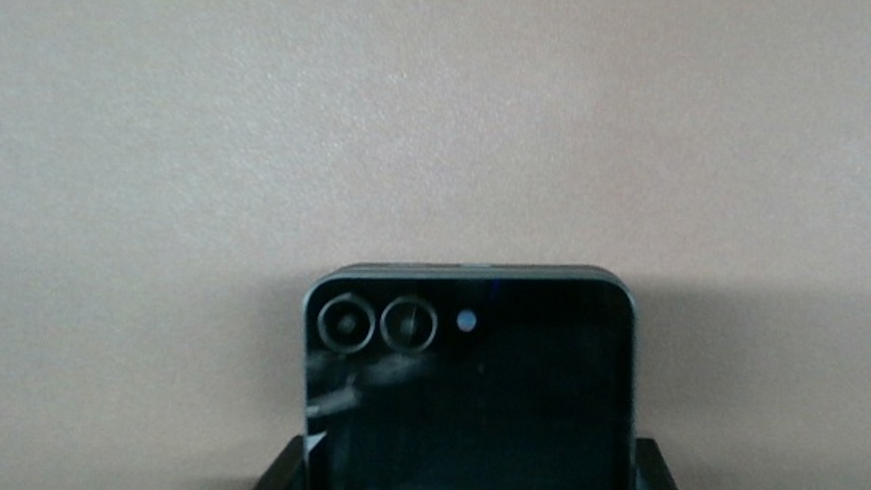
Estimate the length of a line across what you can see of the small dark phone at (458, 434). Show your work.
True size ≈ 6.8 cm
Endpoints: (308, 434), (632, 434)
Size in pixels = 632 − 308 = 324 px
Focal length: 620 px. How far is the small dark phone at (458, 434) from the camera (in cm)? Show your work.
Depth = focal length × true size ÷ size in pixels = 620 × 6.8 ÷ 324 = 13.0 cm
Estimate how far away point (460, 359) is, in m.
0.128
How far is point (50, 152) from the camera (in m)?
0.145
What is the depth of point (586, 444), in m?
0.130
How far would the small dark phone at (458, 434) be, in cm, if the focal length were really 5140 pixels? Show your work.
Depth = focal length × true size ÷ size in pixels = 5140 × 6.8 ÷ 324 = 107.9 cm
